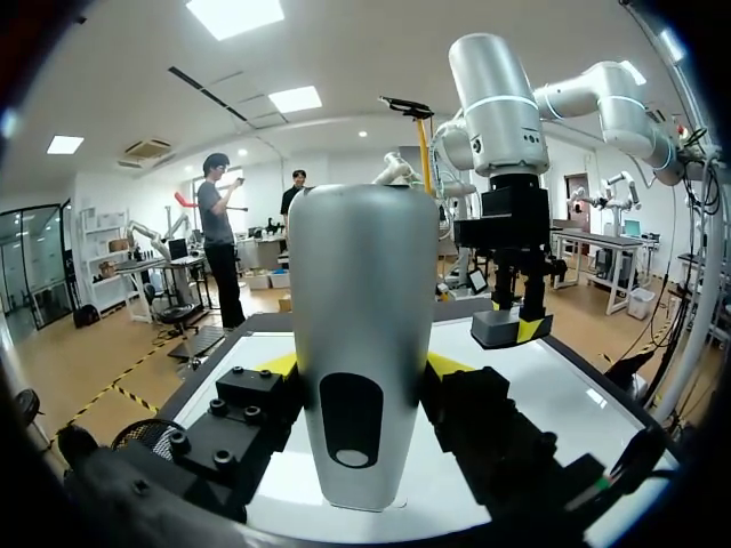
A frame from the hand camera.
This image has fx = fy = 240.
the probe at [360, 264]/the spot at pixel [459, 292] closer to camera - the probe at [360, 264]
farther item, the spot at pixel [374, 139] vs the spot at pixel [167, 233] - the spot at pixel [374, 139]
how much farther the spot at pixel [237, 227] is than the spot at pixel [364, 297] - 4.86 m
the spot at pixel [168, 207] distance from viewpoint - 2.37 m
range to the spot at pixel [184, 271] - 2.38 m
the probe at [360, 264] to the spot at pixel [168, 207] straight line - 3.60 m
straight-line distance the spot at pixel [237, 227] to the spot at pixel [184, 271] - 2.81 m
